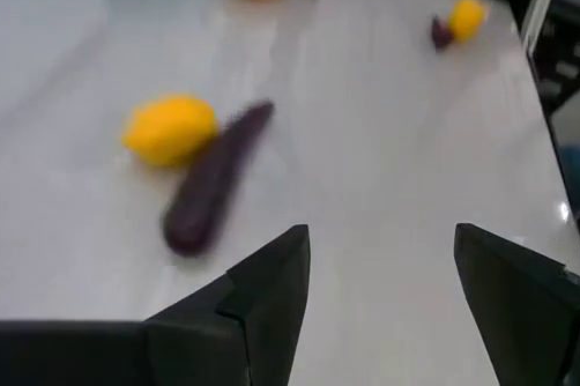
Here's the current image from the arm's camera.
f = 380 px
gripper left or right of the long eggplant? right
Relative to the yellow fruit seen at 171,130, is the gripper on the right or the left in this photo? right
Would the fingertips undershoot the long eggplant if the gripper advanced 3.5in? Yes
